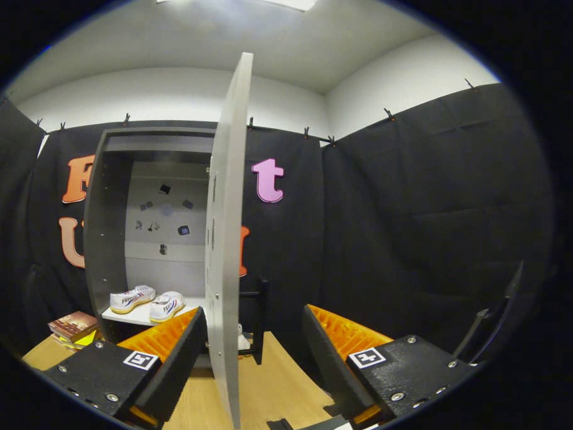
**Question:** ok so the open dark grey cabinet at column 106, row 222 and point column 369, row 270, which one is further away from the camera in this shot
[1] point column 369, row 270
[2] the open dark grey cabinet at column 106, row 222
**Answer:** 1

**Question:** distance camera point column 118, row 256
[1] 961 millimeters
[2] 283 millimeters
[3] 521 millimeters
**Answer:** 3

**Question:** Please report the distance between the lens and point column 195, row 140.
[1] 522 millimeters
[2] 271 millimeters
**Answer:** 1

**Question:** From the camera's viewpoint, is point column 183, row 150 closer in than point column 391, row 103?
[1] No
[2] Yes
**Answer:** 2

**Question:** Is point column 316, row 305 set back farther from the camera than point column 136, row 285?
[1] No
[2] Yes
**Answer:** 2

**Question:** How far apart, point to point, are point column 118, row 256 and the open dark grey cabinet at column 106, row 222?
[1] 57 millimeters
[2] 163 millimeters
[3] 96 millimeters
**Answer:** 2

